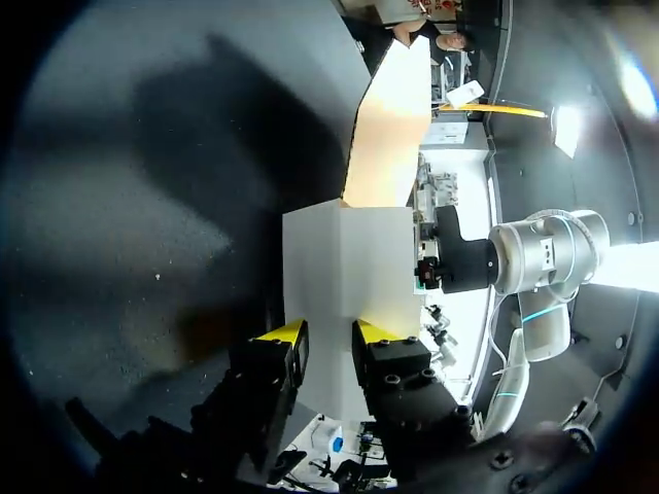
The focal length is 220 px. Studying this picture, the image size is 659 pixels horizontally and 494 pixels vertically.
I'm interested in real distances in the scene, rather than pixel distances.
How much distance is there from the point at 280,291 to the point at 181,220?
0.09m

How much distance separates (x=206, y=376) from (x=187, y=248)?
66 mm

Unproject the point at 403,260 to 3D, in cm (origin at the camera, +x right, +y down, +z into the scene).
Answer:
(4.1, 1.1, 11.9)

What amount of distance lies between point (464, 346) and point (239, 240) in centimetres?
551.5

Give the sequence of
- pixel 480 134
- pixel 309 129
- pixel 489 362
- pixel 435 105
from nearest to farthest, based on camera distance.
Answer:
pixel 309 129
pixel 435 105
pixel 489 362
pixel 480 134

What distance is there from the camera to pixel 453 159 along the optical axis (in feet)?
14.19

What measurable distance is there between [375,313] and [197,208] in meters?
0.11

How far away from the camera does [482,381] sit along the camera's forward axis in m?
3.35

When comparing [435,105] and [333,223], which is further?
[435,105]

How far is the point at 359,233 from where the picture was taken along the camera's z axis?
116 millimetres

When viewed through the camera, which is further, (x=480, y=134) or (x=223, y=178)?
(x=480, y=134)

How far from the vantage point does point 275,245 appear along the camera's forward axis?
142mm

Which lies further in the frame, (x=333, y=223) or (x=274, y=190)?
(x=274, y=190)

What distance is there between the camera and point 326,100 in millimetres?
214

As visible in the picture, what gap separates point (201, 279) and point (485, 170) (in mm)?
5894

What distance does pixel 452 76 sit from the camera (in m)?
2.19

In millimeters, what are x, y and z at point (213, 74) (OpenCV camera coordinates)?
(-65, -93, 81)

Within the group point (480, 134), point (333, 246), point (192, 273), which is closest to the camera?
point (192, 273)

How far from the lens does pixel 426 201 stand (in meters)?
4.47

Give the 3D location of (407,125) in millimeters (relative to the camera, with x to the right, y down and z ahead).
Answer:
(71, -110, 175)

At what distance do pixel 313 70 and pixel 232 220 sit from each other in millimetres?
195

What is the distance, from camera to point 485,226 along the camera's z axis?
412.3cm

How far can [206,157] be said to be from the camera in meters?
0.09
